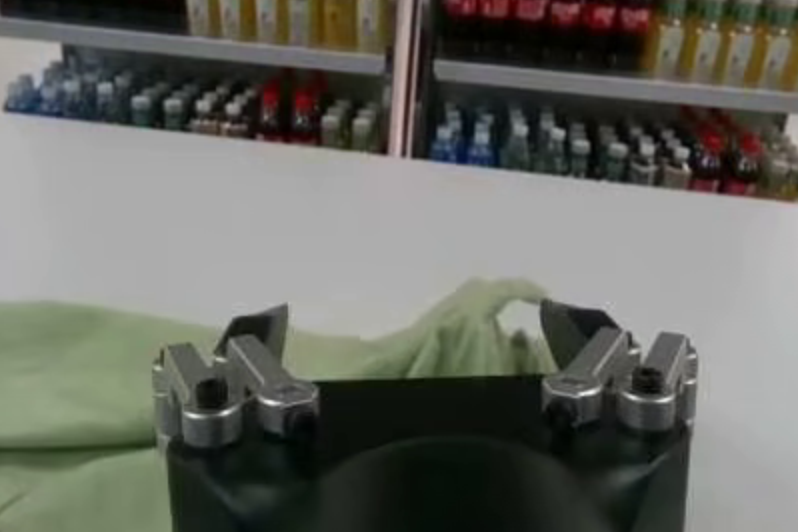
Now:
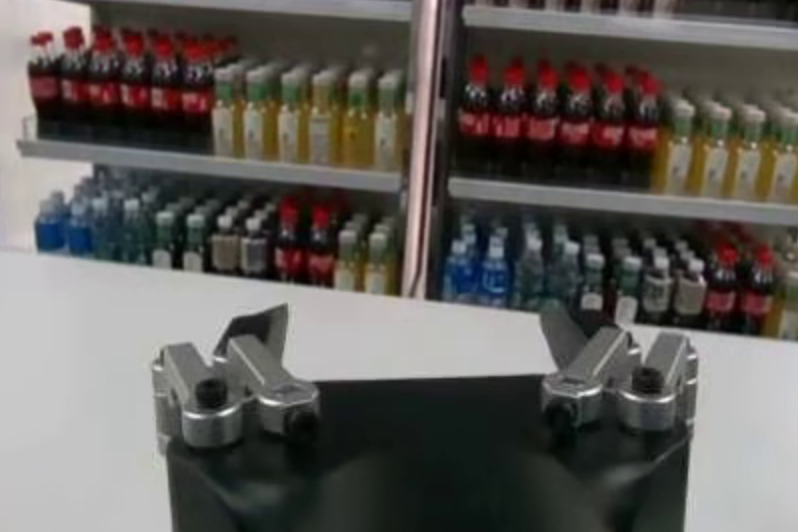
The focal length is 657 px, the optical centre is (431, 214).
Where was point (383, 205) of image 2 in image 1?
[366, 90]
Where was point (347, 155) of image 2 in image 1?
[328, 35]
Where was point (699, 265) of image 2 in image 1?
[684, 152]
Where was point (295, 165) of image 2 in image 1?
[274, 45]
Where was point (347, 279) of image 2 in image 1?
hidden
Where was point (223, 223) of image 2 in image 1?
[201, 107]
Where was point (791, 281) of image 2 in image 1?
[774, 169]
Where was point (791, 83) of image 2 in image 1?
out of view
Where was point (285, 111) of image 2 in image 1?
out of view
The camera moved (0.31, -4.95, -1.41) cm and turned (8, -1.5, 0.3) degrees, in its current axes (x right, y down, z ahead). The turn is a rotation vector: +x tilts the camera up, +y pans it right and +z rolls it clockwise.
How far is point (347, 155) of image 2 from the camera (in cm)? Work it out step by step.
Same point in image 1: (328, 35)
Lens distortion: small
Without the rotation = (328, 35) rotated by (-8, 1.5, -0.3) degrees = (347, 131)
Parallax in y = 131 - 155 = -24 px
Pixels from centre = 131 - 214 = -83 px
Depth = (focal length * move down - pixels from centre * move ahead) / parallax = (657 * (-4.95) - (-83) * (-1.41)) / (-24) = (-3252.15 - 117.03) / (-24) = -3369.18 / (-24) = 140.4 cm
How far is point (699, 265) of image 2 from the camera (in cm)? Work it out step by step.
Same point in image 1: (684, 152)
Lens distortion: small
Without the rotation = (684, 152) rotated by (-8, 1.5, -0.3) degrees = (703, 242)
Parallax in y = 242 - 265 = -23 px
Pixels from centre = 242 - 214 = 28 px
Depth = (focal length * move down - pixels from centre * move ahead) / parallax = (657 * (-4.95) - 28 * (-1.41)) / (-23) = (-3252.15 - (-39.48)) / (-23) = -3212.67 / (-23) = 139.7 cm
